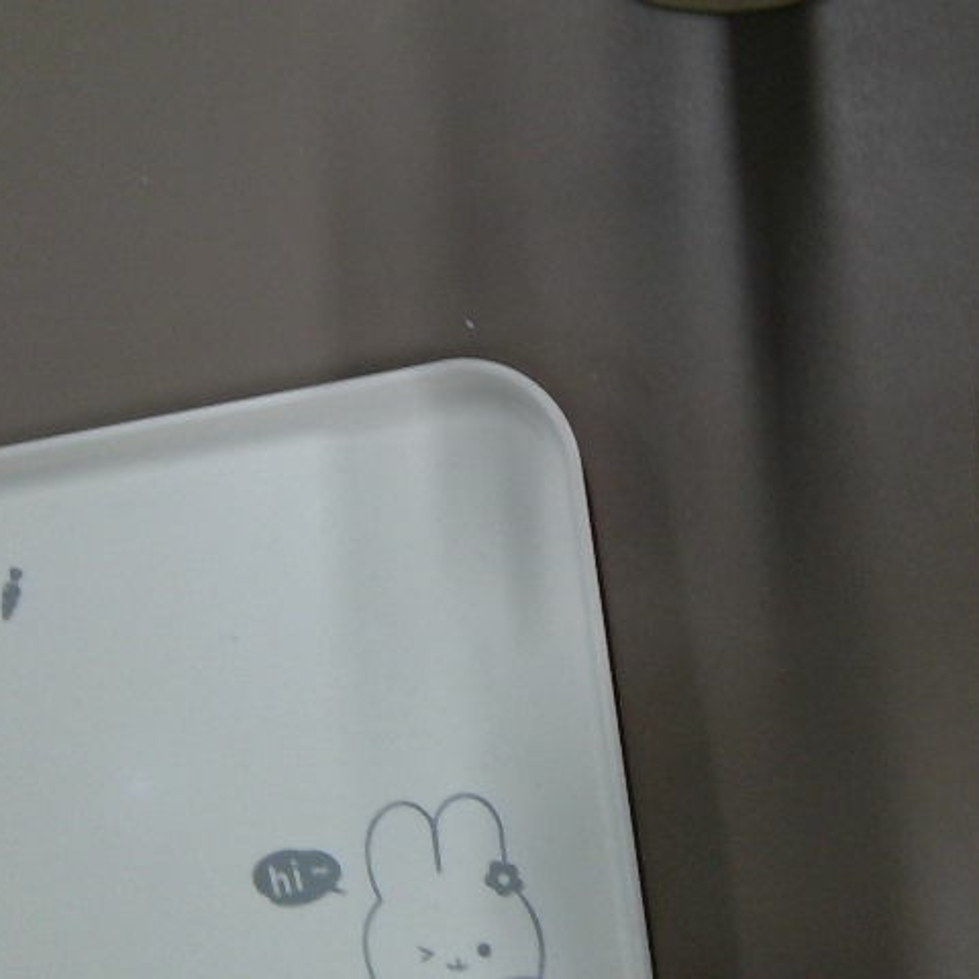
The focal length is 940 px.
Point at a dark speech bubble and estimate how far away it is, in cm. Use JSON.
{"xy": [294, 878], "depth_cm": 27.6}
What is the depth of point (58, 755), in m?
0.298
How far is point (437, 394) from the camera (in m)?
0.277
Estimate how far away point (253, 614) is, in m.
0.286
